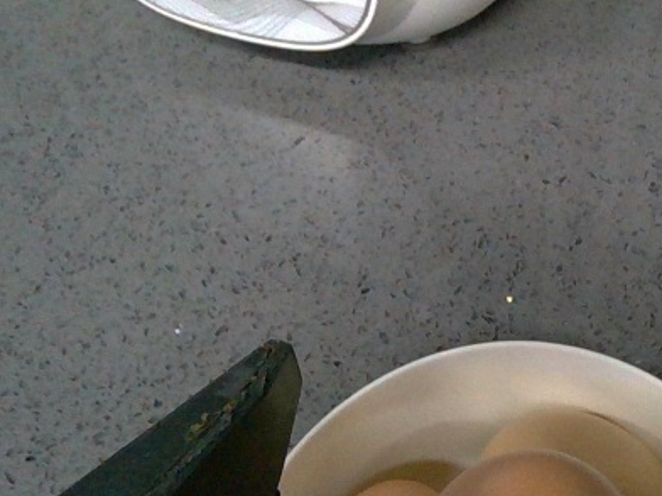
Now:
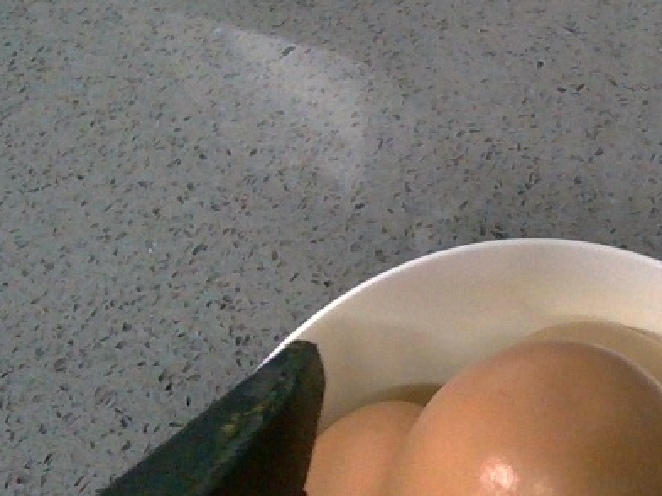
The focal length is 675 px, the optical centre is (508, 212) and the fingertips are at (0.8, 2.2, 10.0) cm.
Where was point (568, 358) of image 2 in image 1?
[545, 472]
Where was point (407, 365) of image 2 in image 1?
[406, 446]
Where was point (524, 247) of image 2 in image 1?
[507, 348]
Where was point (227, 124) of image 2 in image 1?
[244, 210]
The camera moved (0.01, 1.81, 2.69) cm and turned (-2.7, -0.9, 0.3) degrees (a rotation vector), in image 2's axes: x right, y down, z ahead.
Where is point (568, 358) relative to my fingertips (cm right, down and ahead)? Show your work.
Match in image 1: (545, 472)
Lens distortion: small
With the camera's turn undone = (545, 472) rotated by (2.7, 0.9, -0.3) degrees = (556, 436)
Parallax in y = 436 - 358 = 78 px
Pixels from centre = 436 - 212 = 224 px
Depth = (focal length * move down - pixels from centre * move ahead) / parallax = (675 * 1.81 - 224 * 2.69) / 78 = (1221.75 - 602.56) / 78 = 619.19 / 78 = 7.9 cm
Right of the camera = (x - centre x) * depth / focal length = (568 - 508) * 7.9 / 675 = 0.7 cm
Down from the camera = (y - centre y) * depth / focal length = (358 - 212) * 7.9 / 675 = 1.7 cm
From the fingertips = (right, down, depth) - fingertips = (0.7, 1.7, 7.9) - (0.8, 2.2, 10.0) = (-0.1, -0.5, -2.1) cm
Between the fingers? maybe
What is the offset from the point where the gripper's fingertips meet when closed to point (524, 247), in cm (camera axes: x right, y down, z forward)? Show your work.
Match in image 1: (507, 348)
Lens distortion: small
With the camera's turn undone = (507, 348) rotated by (2.7, 0.9, -0.3) degrees = (518, 315)
Parallax in y = 315 - 247 = 68 px
Pixels from centre = 315 - 212 = 103 px
Depth = (focal length * move down - pixels from centre * move ahead) / parallax = (675 * 1.81 - 103 * 2.69) / 68 = (1221.75 - 277.07) / 68 = 944.68 / 68 = 13.9 cm
Right of the camera = (x - centre x) * depth / focal length = (524 - 508) * 13.9 / 675 = 0.3 cm
Down from the camera = (y - centre y) * depth / focal length = (247 - 212) * 13.9 / 675 = 0.7 cm
From the fingertips = (right, down, depth) - fingertips = (0.3, 0.7, 13.9) - (0.8, 2.2, 10.0) = (-0.5, -1.5, 3.9) cm
Between the fingers? no
